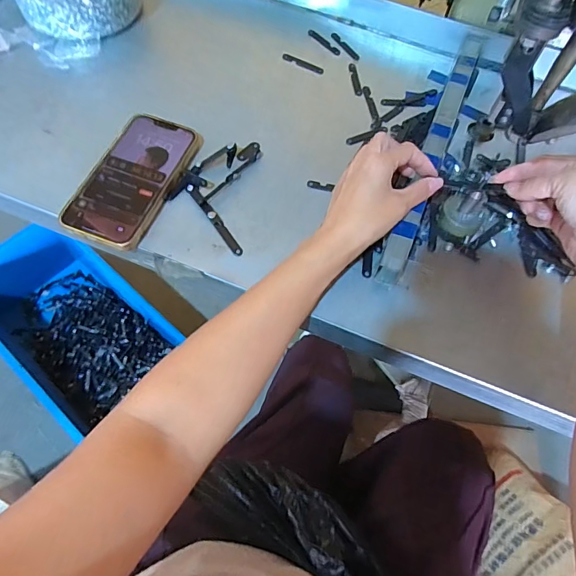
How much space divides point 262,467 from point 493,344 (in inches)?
11.95

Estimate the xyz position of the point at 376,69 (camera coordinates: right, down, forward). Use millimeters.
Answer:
(105, -260, 518)

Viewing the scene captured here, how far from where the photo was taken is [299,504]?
47.3cm

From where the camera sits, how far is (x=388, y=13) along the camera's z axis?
0.556 meters

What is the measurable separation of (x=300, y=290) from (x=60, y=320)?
1054 mm

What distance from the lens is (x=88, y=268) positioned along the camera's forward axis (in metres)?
1.257

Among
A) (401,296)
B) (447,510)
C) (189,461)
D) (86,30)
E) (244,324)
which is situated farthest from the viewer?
(86,30)

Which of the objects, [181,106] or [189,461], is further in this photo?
[181,106]

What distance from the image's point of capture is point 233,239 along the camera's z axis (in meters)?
0.396

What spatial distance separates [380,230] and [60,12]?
43.0cm

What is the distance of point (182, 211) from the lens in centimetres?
40.3

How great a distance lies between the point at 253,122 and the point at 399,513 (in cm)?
44.7

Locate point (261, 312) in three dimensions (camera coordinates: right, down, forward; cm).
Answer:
(-2.0, 1.9, 32.4)

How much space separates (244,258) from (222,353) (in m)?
0.112

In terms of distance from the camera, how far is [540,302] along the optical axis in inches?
15.45

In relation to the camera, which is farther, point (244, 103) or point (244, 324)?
point (244, 103)

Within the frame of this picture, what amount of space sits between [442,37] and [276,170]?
0.304 meters

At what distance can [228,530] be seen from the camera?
463mm

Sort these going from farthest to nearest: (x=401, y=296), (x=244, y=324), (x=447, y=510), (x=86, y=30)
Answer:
(x=86, y=30) > (x=447, y=510) > (x=401, y=296) > (x=244, y=324)

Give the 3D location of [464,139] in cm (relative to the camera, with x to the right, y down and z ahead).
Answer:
(19.3, -16.2, 47.8)

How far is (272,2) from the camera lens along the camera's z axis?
21.84 inches

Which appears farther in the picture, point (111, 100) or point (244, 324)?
point (111, 100)

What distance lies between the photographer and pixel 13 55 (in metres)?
0.494
